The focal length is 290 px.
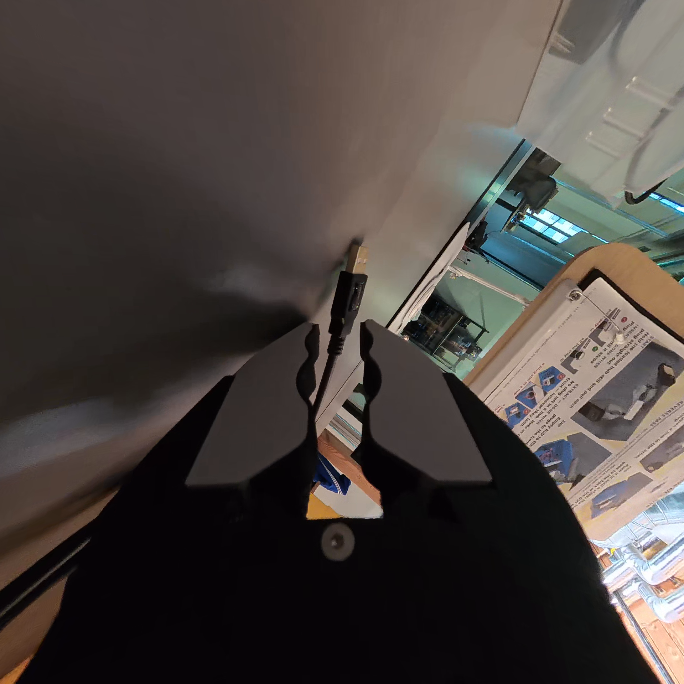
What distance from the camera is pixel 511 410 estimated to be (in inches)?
13.98

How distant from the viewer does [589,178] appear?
0.728 feet

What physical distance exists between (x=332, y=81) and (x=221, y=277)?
5.2 cm

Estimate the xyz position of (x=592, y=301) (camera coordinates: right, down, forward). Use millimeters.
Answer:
(271, -43, 309)

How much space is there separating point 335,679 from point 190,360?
0.076 metres

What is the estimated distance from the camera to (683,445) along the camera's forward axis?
1.258ft

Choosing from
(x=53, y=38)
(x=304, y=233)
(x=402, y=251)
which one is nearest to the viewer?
(x=53, y=38)

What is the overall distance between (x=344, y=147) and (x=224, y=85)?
4.2cm

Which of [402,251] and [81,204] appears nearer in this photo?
[81,204]

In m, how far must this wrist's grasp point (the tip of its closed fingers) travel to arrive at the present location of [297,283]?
0.042

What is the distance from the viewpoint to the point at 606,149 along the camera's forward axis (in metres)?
0.192

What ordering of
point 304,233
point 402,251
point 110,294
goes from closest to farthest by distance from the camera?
point 110,294
point 304,233
point 402,251

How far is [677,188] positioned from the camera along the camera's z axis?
3.621m

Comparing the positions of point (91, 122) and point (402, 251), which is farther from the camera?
point (402, 251)

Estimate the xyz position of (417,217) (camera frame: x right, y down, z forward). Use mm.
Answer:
(47, -77, 178)

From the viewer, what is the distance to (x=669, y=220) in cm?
412.9

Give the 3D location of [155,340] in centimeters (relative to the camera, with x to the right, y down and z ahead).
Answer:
(-4.6, 0.0, 7.0)

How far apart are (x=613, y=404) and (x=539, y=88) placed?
1.157ft

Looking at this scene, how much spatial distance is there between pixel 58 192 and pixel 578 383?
0.448m

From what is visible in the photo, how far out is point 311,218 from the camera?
9.0 centimetres

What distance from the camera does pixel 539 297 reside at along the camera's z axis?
1.060 ft

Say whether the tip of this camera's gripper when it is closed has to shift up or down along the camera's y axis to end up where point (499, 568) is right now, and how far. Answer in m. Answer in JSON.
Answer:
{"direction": "down", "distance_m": 0.044}

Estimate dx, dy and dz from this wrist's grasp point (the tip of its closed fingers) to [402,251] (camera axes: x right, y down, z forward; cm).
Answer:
(4.4, -5.7, 5.8)

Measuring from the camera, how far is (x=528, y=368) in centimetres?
33.4

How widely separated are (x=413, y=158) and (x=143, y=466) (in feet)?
0.465

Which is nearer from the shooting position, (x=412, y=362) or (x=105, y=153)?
(x=105, y=153)

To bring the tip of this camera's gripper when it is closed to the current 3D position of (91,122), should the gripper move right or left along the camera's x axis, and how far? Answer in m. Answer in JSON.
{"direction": "left", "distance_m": 0.031}
